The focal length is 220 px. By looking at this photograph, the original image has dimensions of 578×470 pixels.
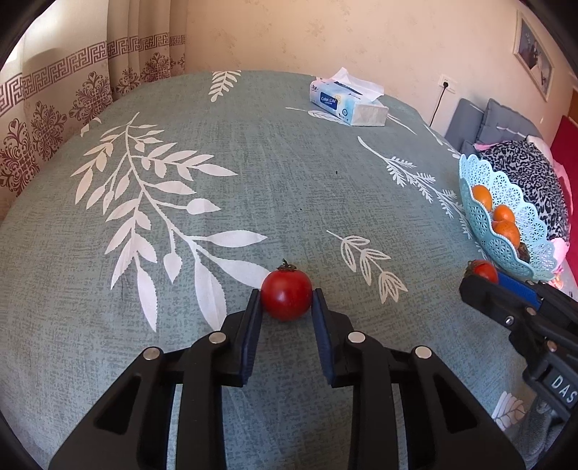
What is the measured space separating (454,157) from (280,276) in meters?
0.455

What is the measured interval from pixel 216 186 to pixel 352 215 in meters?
0.122

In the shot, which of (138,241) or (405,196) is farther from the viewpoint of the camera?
(405,196)

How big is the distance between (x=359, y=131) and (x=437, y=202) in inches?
6.29

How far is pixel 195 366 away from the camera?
61mm

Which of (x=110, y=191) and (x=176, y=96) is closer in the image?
(x=110, y=191)

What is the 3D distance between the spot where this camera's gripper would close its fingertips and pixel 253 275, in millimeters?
26

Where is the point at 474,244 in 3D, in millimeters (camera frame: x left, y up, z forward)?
(-221, -6, 193)

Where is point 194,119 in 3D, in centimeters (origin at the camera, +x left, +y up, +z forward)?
(13.1, 17.1, 26.6)

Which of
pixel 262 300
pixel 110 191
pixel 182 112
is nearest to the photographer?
pixel 262 300

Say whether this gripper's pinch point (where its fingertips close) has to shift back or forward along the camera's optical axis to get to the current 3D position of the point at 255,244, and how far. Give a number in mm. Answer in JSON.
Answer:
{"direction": "forward", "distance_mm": 25}

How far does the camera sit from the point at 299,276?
0.378ft

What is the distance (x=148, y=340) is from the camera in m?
0.100

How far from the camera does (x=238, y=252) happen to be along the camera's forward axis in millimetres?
150

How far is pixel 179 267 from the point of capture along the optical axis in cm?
13.5

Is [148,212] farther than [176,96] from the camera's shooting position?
No

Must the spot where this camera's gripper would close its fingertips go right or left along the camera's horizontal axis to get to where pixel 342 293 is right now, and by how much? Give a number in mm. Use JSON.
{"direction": "right", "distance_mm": 37}

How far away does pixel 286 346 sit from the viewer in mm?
114

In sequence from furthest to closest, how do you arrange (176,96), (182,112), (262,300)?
1. (176,96)
2. (182,112)
3. (262,300)

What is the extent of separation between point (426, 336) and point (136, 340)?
18.8 cm

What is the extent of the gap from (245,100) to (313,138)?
16.5cm

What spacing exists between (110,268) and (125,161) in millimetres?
143

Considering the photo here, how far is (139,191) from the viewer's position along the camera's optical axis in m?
0.172

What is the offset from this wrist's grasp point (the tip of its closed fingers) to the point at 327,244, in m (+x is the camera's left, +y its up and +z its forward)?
(-0.031, 0.031, 0.034)

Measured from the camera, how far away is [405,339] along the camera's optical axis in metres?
0.121

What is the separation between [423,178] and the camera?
254 mm

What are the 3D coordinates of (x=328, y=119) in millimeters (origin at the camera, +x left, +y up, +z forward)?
(-68, 191, 315)
